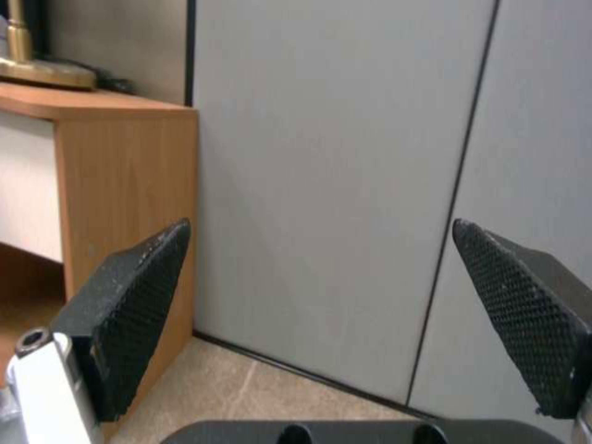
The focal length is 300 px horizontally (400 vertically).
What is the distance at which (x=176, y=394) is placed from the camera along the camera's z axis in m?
0.613

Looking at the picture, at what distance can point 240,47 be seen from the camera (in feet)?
1.880

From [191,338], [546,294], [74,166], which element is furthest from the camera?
[191,338]

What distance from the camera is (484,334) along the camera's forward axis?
1.914ft

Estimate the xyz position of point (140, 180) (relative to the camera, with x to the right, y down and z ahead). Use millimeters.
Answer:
(-256, -51, 488)

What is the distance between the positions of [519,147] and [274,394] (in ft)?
1.951

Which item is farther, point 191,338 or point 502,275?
point 191,338

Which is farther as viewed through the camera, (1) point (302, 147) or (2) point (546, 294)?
(1) point (302, 147)

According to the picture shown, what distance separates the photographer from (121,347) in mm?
79

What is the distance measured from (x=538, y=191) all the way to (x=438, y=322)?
0.249 m

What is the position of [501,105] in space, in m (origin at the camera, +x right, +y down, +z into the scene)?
(0.346, -0.148, 0.500)

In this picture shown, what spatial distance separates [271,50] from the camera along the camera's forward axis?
562mm

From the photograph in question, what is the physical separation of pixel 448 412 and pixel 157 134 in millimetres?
720

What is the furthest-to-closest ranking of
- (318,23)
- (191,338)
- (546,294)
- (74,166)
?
1. (191,338)
2. (318,23)
3. (74,166)
4. (546,294)

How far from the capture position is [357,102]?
21.59 inches

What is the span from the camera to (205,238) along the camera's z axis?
67.6 centimetres

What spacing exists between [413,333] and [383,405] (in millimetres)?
156

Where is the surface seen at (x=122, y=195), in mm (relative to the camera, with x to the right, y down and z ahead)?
(-266, -30, 454)

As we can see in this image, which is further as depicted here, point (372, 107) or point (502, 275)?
point (372, 107)

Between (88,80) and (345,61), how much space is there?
18.51 inches

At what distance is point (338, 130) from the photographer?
1.856ft

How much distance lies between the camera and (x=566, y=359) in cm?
7.2
